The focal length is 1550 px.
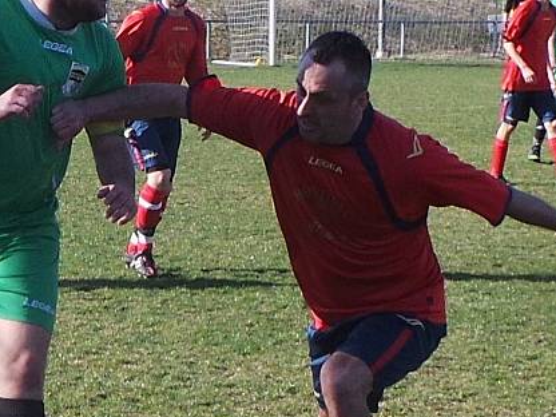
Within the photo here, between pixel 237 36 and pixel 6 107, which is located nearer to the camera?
pixel 6 107

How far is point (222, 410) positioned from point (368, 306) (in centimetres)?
180

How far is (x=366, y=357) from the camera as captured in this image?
14.4ft

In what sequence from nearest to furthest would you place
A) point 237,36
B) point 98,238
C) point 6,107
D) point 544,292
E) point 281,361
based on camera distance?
point 6,107, point 281,361, point 544,292, point 98,238, point 237,36

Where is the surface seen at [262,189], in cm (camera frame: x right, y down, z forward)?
(-13, -17, 1348)

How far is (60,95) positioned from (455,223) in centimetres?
724

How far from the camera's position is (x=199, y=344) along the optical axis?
7.42m

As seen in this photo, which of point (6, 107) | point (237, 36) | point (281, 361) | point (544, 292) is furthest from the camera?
point (237, 36)

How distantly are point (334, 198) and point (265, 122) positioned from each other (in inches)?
12.2

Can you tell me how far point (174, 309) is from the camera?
8.27 meters

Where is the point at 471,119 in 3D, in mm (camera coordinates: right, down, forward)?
(2489, -1145, 19954)

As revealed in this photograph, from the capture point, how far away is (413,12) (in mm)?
36522

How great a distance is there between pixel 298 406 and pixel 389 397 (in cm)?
41

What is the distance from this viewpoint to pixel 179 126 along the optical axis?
362 inches

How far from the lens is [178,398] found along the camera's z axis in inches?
251

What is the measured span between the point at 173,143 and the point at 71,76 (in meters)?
4.85

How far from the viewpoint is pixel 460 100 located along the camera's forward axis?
75.8 ft

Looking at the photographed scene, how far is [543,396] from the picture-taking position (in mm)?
6407

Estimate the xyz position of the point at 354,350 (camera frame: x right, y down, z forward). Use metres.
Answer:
(0.22, 0.41, 4.41)

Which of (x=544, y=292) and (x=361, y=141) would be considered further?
(x=544, y=292)

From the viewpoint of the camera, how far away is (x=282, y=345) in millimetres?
7418

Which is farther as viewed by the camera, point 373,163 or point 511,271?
point 511,271

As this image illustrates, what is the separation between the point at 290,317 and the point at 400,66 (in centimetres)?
2525
